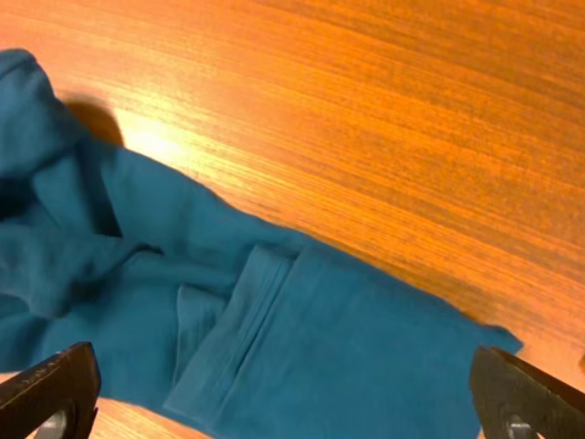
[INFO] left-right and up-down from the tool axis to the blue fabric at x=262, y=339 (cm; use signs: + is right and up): [-2.2, -12.4]
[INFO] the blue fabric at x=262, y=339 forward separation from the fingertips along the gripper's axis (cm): 14.8
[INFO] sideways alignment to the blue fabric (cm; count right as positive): -2.2
